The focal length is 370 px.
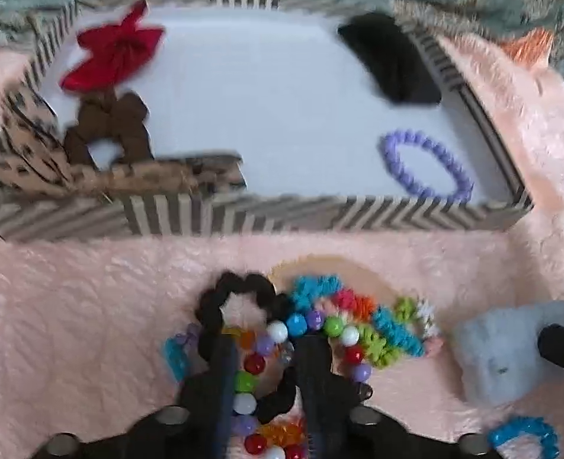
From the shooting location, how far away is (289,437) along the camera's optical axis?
13.7cm

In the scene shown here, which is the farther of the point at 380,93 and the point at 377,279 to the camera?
the point at 380,93

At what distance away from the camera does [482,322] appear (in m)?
0.15

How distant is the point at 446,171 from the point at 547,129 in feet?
0.71

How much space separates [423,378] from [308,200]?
0.11 metres

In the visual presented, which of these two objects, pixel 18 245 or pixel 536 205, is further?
pixel 536 205

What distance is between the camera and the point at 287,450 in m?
0.13

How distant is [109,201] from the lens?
14.6 cm

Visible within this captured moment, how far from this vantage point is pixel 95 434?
0.12m

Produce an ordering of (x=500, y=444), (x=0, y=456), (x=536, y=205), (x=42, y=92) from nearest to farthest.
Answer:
1. (x=0, y=456)
2. (x=500, y=444)
3. (x=42, y=92)
4. (x=536, y=205)

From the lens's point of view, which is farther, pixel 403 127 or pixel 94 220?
pixel 403 127

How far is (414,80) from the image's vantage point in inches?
10.37

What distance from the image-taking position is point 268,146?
0.22 meters

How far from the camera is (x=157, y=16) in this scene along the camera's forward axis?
27.0cm

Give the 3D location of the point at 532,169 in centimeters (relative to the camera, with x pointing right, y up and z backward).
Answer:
(24.0, 6.3, -28.7)

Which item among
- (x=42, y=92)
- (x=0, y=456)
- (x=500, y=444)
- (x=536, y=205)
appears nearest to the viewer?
(x=0, y=456)

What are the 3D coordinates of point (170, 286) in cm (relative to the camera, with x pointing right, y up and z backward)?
(-5.3, -2.7, -16.8)

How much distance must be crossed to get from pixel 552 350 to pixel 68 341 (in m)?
0.24

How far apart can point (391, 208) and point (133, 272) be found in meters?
0.13

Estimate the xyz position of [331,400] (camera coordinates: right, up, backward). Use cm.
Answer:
(1.3, -4.2, -8.4)

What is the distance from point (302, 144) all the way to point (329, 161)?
0.79 inches

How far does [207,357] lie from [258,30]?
0.27m

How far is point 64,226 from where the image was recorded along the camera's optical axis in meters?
0.15
